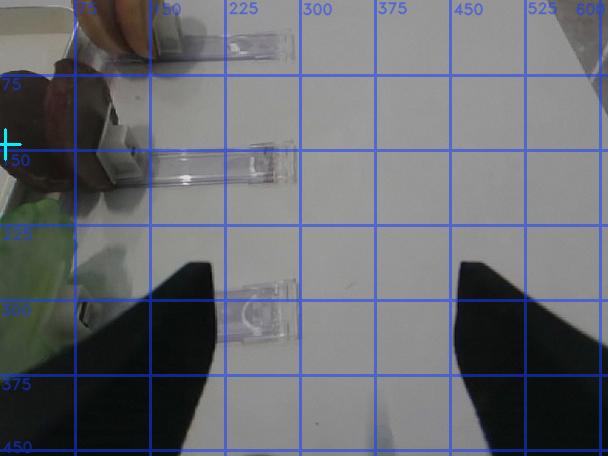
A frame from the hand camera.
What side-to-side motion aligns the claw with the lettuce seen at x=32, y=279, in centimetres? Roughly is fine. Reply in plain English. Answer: The left/right displacement of the lettuce seen at x=32, y=279 relative to the tool tip is 16 centimetres to the left.
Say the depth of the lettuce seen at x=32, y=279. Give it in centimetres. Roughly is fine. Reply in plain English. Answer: From the lens, the lettuce seen at x=32, y=279 is about 28 centimetres away.
